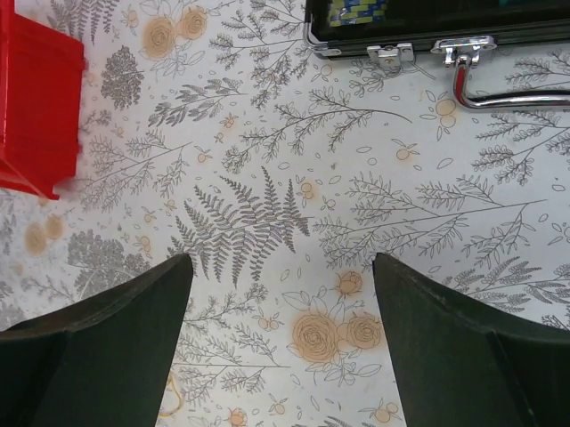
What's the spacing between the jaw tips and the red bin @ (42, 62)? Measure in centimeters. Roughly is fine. 34 centimeters.
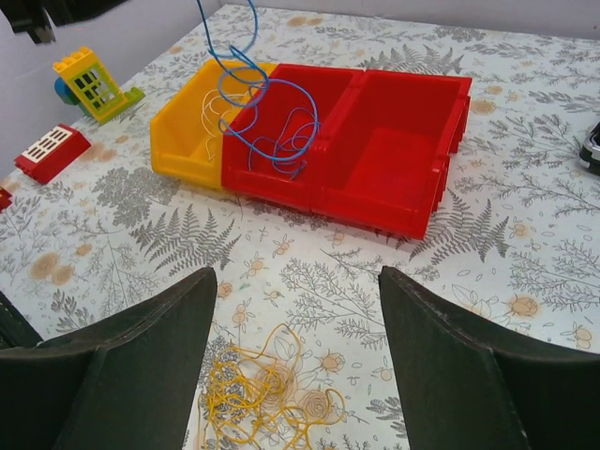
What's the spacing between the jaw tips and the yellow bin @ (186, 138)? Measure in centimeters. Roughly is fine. 43 centimeters.
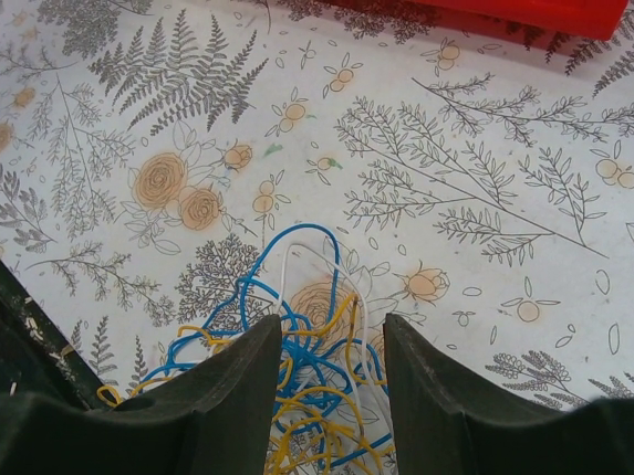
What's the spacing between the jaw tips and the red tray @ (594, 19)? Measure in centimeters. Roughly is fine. 18 centimeters.
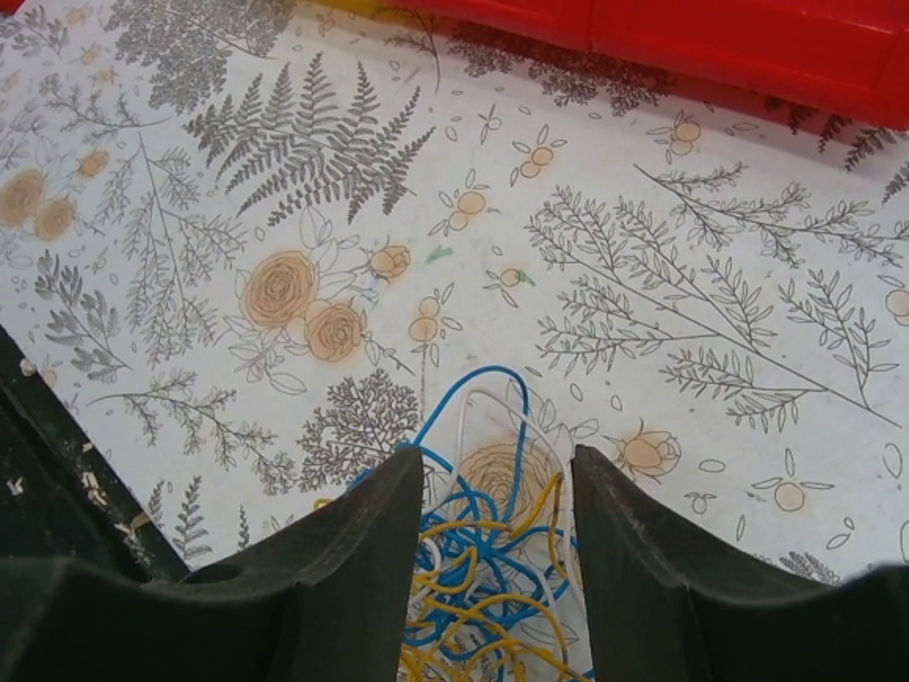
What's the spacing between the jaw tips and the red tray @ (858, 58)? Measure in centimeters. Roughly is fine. 18 centimeters.
